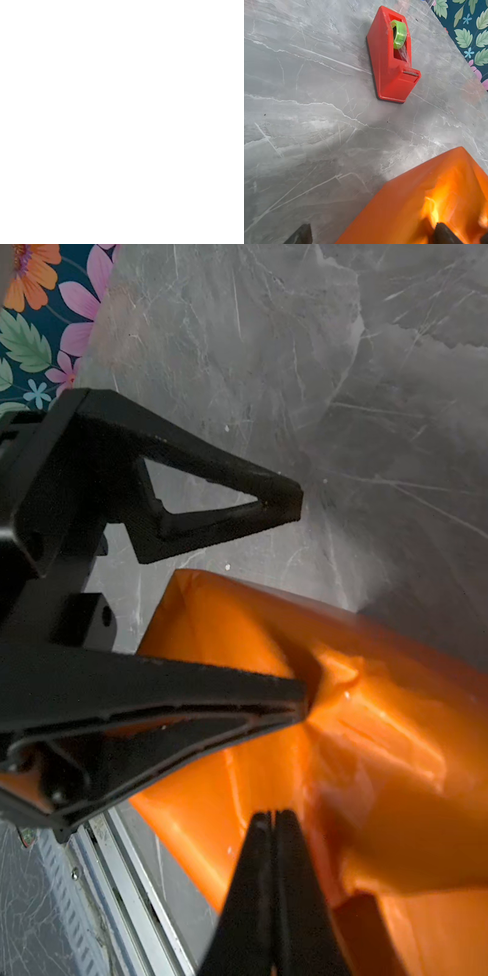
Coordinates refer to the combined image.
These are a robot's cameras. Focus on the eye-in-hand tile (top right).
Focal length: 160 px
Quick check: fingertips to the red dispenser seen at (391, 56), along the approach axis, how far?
0.242 metres along the approach axis.
